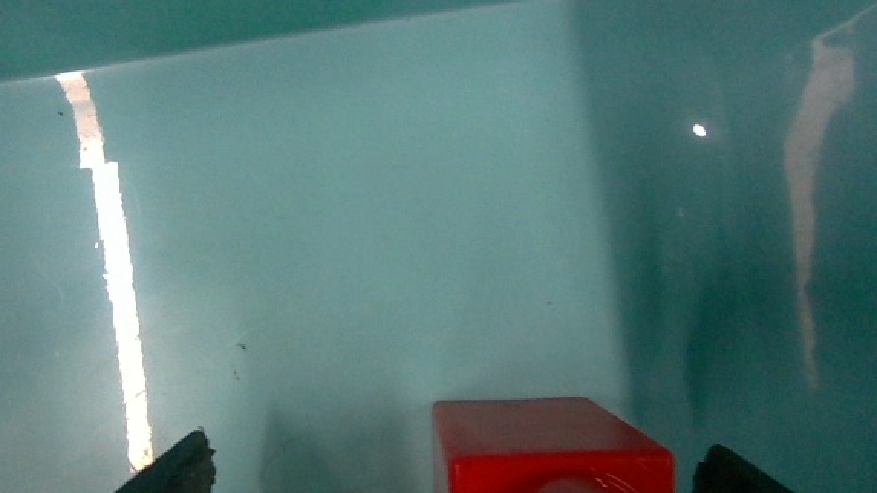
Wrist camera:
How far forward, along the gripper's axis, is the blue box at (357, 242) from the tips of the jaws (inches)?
1.3
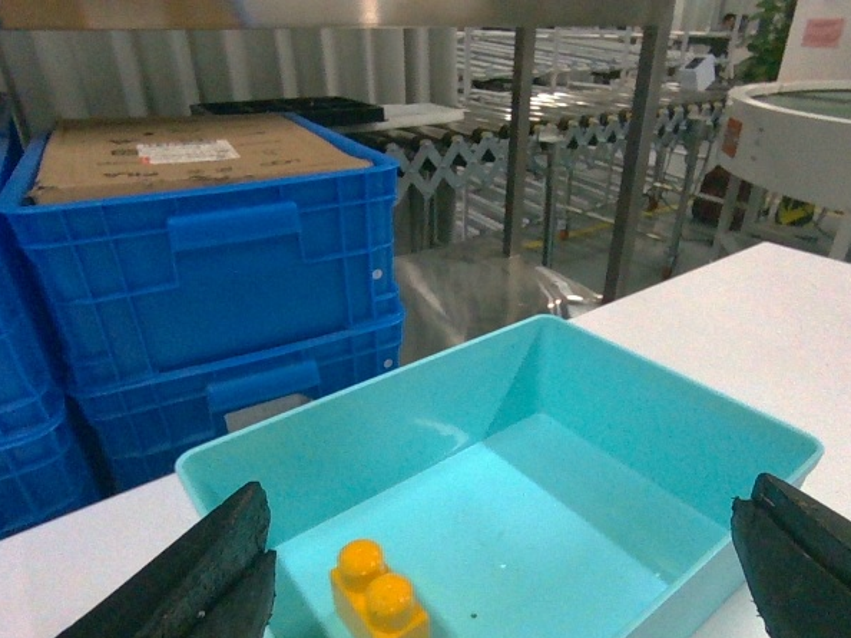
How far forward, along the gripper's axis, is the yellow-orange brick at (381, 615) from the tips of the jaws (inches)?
4.5
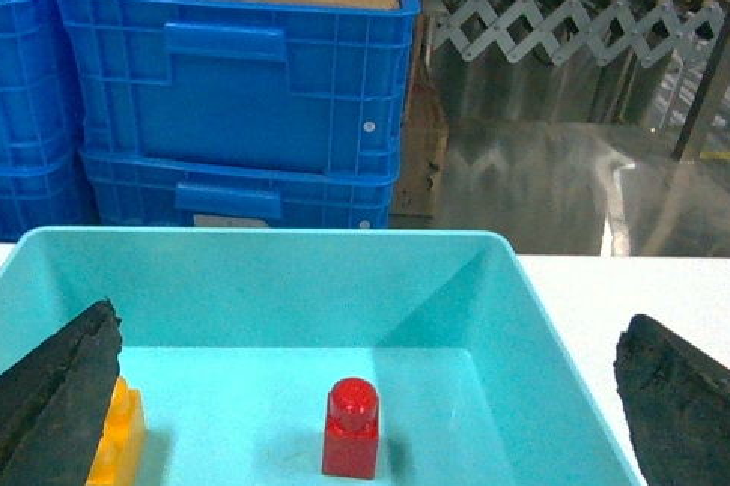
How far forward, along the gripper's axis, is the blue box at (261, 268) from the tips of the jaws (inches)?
9.9
